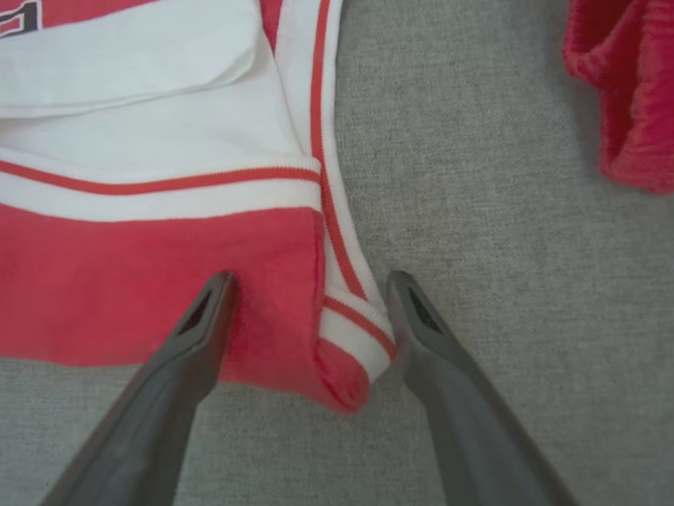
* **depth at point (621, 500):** 9.5 cm.
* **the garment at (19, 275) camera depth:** 11.5 cm.
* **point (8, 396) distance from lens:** 12.0 cm.
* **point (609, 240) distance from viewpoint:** 10.4 cm.
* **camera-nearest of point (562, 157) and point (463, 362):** Point (463, 362).
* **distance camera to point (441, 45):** 12.2 cm.
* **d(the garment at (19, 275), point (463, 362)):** 13.2 cm.
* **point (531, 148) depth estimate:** 11.0 cm.
